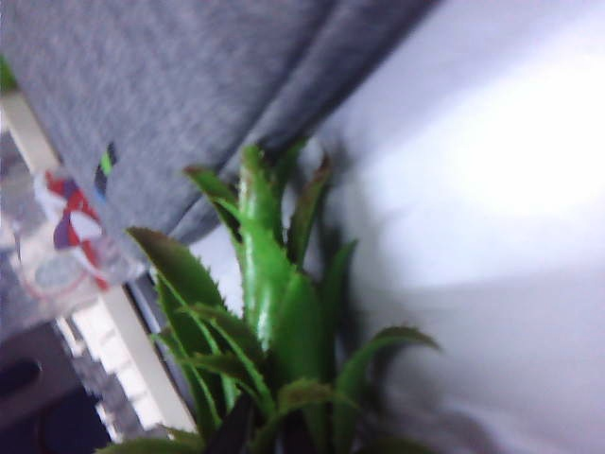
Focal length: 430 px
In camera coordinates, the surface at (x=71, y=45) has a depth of 14 cm.
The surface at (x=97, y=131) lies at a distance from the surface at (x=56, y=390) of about 33 cm.
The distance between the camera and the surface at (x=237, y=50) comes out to 8 cm.
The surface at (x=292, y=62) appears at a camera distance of 7 cm.
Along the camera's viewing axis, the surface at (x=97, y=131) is 15 cm out.
